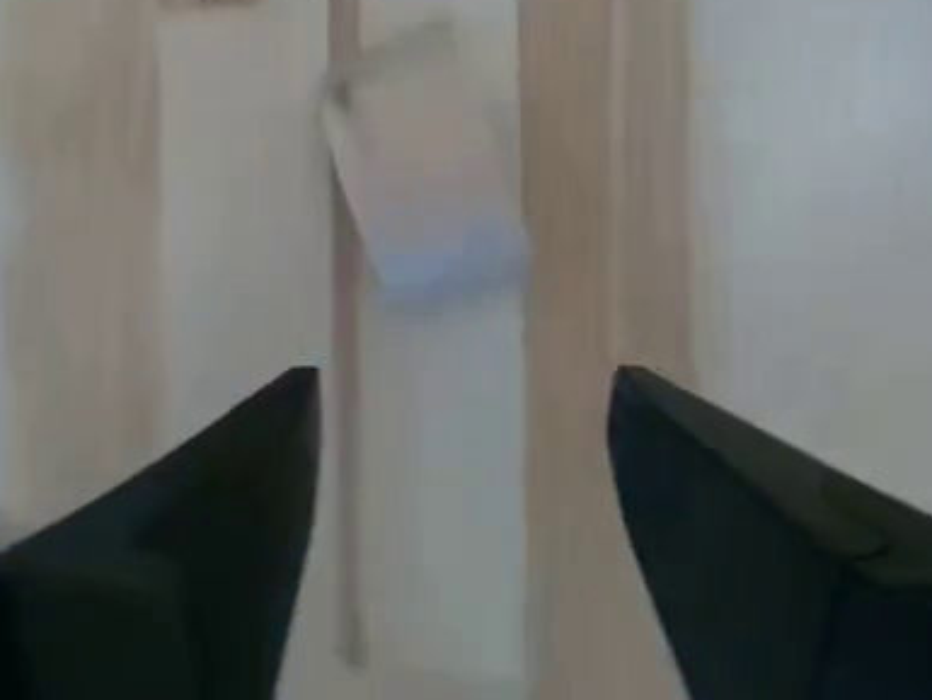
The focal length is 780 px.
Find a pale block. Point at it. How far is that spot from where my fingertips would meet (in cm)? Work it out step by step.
Where the fingertips would meet: pixel (470, 402), depth ≈ 10.9 cm
Pale block: pixel (427, 163), depth ≈ 18.2 cm
Ahead = object depth − fingertip depth = 18.2 − 10.9 = 7.3 cm
Right of the fingertips ≈ -0.3 cm
Down from the fingertips ≈ -4.3 cm
Total distance = √(ahead² + right² + down²) = √(7.3² + (-0.3)² + (-4.3)²) = 8.5 cm
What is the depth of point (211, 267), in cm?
19.6
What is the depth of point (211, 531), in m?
0.063
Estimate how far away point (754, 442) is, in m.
0.080
